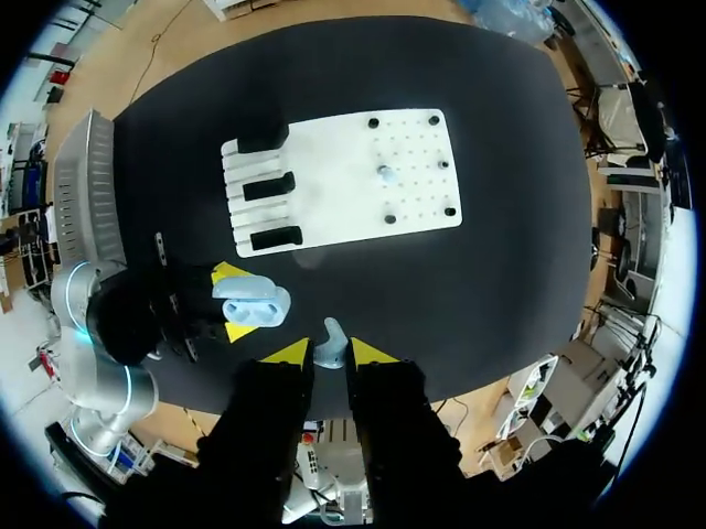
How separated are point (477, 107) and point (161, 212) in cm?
49.5

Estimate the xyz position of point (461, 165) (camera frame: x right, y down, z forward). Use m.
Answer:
(0.161, -0.120, 0.259)

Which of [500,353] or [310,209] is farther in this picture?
[500,353]

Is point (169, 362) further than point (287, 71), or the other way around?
point (169, 362)

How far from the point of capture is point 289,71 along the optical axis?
236 millimetres

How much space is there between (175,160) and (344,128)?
25.1 centimetres

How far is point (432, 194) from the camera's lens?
266 mm

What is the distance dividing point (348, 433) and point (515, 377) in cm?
130.5

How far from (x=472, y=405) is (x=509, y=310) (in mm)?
1396

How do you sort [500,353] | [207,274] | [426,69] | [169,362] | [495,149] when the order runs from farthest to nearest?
[169,362] → [500,353] → [495,149] → [426,69] → [207,274]

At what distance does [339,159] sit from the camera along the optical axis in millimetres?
260

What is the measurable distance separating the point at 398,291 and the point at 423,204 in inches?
4.62

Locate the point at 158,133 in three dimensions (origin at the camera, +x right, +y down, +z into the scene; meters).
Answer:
(-0.294, -0.201, 0.253)

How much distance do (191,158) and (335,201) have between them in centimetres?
22.2

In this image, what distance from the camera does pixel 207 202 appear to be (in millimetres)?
279

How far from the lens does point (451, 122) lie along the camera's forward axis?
0.803ft

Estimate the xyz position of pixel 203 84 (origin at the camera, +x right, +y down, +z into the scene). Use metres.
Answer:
(-0.207, -0.266, 0.237)

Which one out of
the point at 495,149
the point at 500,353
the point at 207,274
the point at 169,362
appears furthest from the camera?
the point at 169,362

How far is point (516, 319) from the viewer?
30.8 centimetres

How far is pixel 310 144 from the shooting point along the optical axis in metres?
0.26

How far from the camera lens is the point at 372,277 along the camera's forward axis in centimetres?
29.7

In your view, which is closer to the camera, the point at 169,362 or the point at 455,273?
the point at 455,273

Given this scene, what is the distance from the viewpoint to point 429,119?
23.9cm
